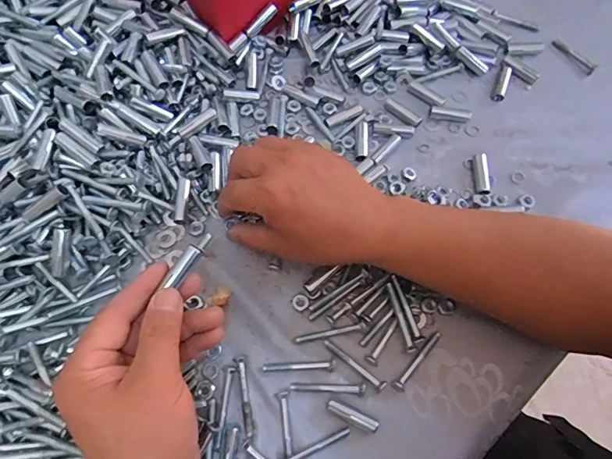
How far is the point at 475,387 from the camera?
34.4 centimetres

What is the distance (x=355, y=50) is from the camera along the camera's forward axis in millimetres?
459

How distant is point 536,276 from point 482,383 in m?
0.098

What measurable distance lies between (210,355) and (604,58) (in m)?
0.494

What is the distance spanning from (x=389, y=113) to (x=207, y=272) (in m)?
0.234

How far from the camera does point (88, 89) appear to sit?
391mm

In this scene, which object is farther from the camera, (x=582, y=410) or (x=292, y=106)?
(x=582, y=410)

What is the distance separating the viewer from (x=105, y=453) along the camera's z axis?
9.16 inches

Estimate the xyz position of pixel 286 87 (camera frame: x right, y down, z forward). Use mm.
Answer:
(-19, -142, 445)

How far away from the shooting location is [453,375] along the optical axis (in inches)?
13.61

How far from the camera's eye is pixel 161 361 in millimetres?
254

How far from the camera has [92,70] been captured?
397 mm

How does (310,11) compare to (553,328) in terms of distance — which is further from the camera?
(310,11)

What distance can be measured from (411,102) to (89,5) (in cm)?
33.9

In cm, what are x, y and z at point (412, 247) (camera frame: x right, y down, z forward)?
(7.6, 1.3, 31.8)

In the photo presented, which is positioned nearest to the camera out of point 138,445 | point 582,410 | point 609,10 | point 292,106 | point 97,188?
point 138,445

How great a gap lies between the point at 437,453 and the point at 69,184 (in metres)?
0.357

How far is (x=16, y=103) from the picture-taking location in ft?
1.316

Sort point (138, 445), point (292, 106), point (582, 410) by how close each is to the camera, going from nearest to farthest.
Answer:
point (138, 445) → point (292, 106) → point (582, 410)

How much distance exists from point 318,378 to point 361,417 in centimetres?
4.2

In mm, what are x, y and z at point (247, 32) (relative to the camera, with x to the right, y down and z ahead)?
(-60, -200, 450)

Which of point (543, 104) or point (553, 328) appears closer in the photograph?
point (553, 328)

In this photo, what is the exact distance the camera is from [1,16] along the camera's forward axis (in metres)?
0.446
